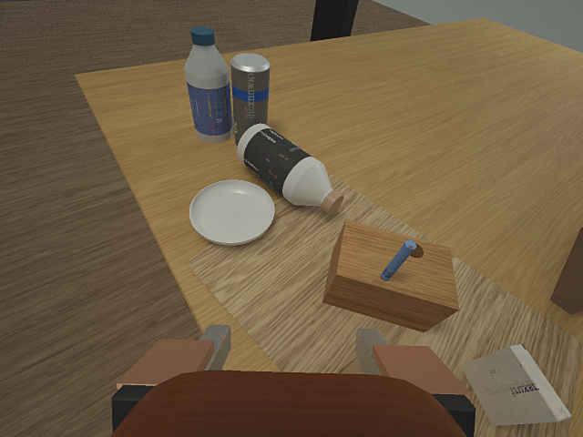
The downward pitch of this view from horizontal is 50 degrees.
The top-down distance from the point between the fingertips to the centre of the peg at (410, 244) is 12.5 centimetres.
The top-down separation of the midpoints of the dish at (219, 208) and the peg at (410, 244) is 19.4 centimetres.
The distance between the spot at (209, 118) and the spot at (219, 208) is 15.7 centimetres.
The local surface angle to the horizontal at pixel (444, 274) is 0 degrees.
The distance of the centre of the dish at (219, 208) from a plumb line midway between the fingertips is 20.3 centimetres.
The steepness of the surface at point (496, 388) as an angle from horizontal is 90 degrees.
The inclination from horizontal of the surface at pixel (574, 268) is 90 degrees.
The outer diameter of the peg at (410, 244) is 0.9 centimetres.
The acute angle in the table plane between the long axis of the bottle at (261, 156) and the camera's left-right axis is 45 degrees.
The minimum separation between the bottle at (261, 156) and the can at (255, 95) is 1.6 centimetres.
